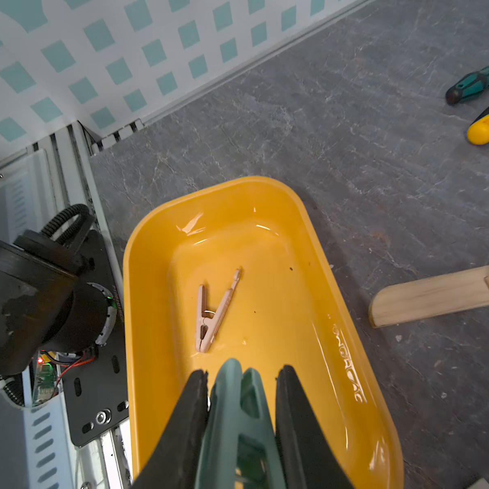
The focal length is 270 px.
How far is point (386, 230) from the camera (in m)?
0.279
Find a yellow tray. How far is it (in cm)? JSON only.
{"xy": [241, 223], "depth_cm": 29.4}
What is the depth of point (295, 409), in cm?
7.4
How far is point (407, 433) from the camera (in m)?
0.211
